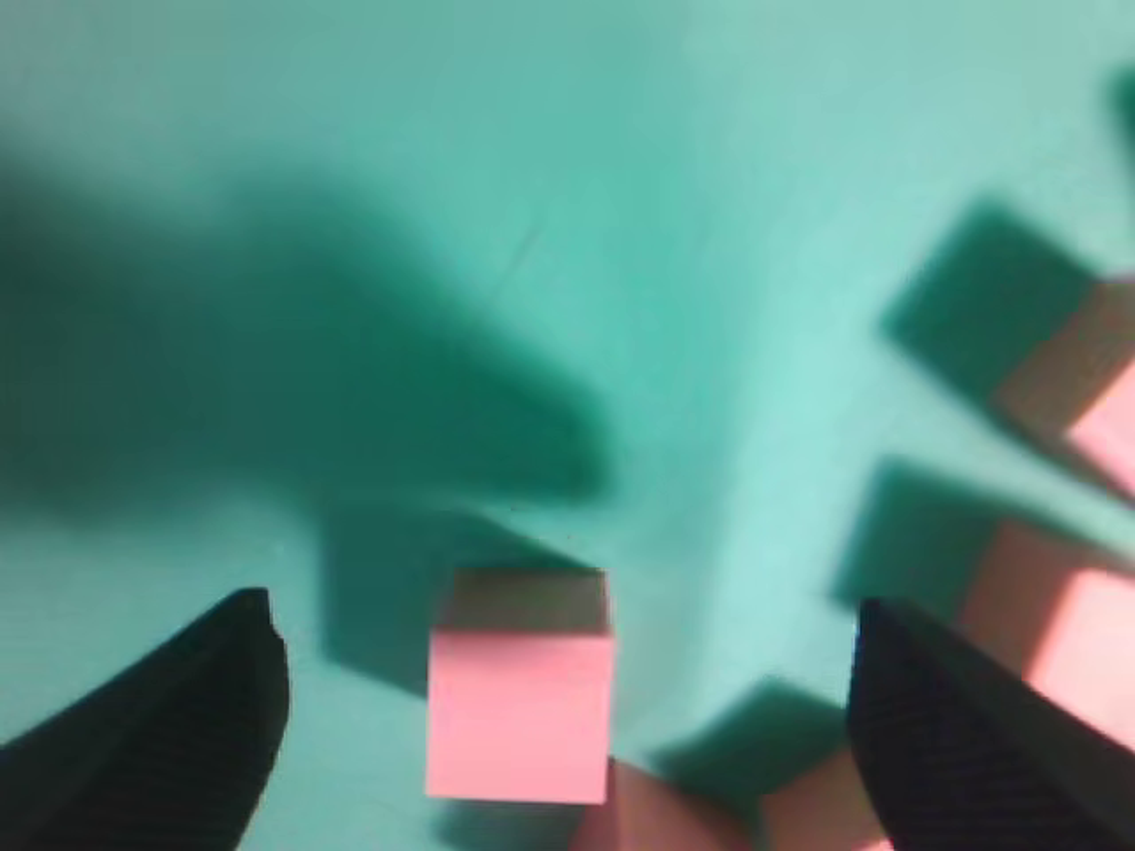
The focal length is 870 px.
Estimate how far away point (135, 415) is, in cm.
17.1
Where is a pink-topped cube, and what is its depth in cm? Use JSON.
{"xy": [522, 642], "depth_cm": 14.3}
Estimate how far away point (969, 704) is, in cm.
8.8
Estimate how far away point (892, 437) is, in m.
0.168
